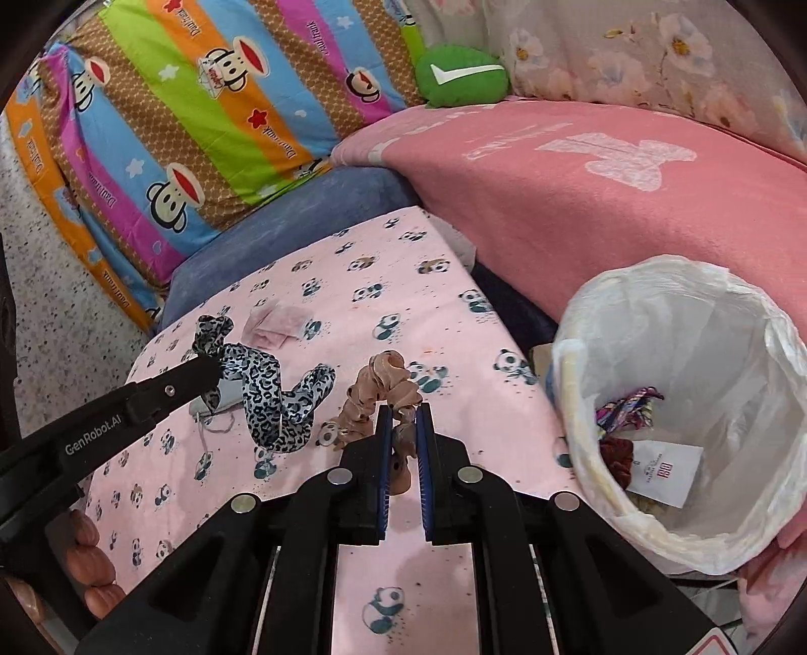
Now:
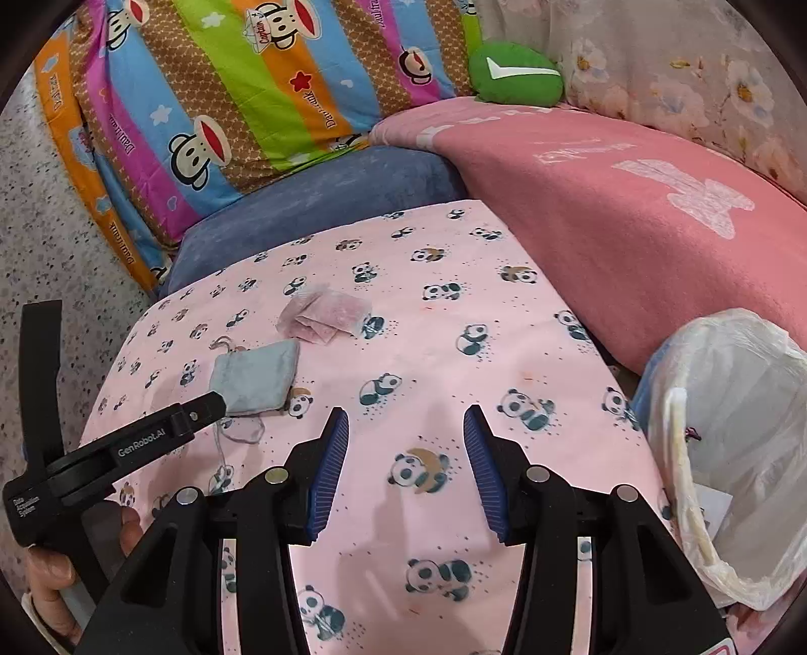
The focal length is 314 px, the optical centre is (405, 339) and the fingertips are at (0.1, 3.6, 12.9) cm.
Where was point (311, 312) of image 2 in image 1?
[265, 324]
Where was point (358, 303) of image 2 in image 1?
[302, 312]
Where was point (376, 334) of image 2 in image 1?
[314, 334]
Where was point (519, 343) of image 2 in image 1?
[424, 323]
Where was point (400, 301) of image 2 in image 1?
[334, 305]
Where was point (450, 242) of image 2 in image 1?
[381, 249]
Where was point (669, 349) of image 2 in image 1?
[568, 306]
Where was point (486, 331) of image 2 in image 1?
[398, 318]
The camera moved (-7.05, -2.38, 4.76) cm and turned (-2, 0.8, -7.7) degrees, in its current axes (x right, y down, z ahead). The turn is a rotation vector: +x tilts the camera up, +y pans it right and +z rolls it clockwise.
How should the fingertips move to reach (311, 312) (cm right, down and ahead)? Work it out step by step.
Same point in image 1: (265, 324)
Lens distortion: too large to triangulate
Depth by eye ≈ 26.6 cm
Right of the camera ≈ -8.3 cm
Down from the camera ≈ -2.4 cm
From the fingertips = (right, down, depth) − fingertips = (-8.3, -2.4, 26.6) − (0.1, 3.6, 12.9) = (-8.4, -6.0, 13.7) cm
Between the fingers? no
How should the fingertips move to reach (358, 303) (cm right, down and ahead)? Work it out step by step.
Same point in image 1: (302, 312)
Lens distortion: too large to triangulate
Depth by eye ≈ 27.5 cm
Right of the camera = (x − centre x) × depth ÷ focal length = (358 − 405) × 27.5 ÷ 314 = -4.1 cm
Down from the camera = (y − centre y) × depth ÷ focal length = (303 − 339) × 27.5 ÷ 314 = -3.2 cm
From the fingertips = (right, down, depth) − fingertips = (-4.1, -3.2, 27.5) − (0.1, 3.6, 12.9) = (-4.2, -6.8, 14.6) cm
Between the fingers? no
